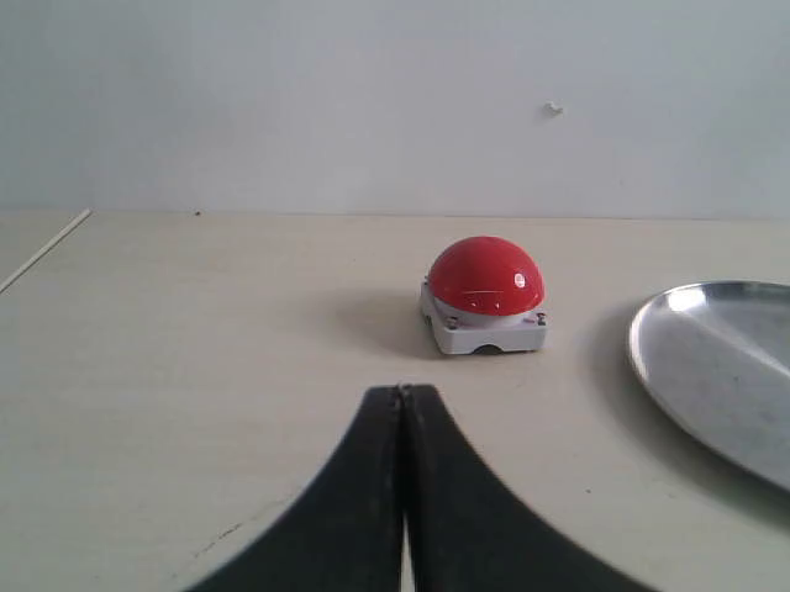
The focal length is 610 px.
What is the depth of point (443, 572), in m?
0.060
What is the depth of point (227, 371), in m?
0.450
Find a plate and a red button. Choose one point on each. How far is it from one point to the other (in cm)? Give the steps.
Plate: pixel (722, 371), depth ≈ 45.3 cm
Red button: pixel (488, 275), depth ≈ 45.6 cm
Offset in the image plane ≈ 18.6 cm
Depth offset = 45.6 − 45.3 = 0.3 cm
Total distance = √(offset in the image plane² + depth offset²) = √(18.6² + 0.3²) = 18.6 cm
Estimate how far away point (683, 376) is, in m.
0.448
